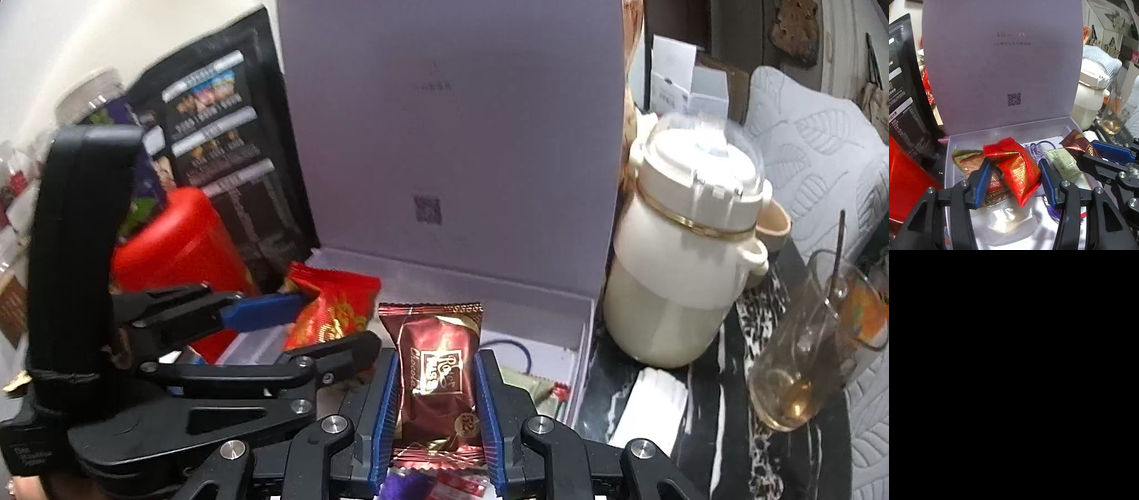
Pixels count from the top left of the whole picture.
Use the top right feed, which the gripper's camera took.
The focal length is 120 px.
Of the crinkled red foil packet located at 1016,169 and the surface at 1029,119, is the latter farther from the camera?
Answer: yep
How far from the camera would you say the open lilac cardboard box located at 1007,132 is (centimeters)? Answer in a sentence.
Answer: The z-distance from the camera to the open lilac cardboard box located at 1007,132 is 19.4 cm.
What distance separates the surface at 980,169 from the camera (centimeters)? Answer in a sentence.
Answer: The camera is separated from the surface at 980,169 by 9.1 cm.
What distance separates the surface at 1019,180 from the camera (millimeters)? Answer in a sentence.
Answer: From the lens, the surface at 1019,180 is about 88 mm away.
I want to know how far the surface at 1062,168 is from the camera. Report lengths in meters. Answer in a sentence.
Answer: From where the picture was taken, the surface at 1062,168 is about 0.170 m away.
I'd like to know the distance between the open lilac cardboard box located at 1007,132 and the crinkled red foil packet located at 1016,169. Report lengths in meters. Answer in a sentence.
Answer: From the open lilac cardboard box located at 1007,132 to the crinkled red foil packet located at 1016,169 it is 0.105 m.
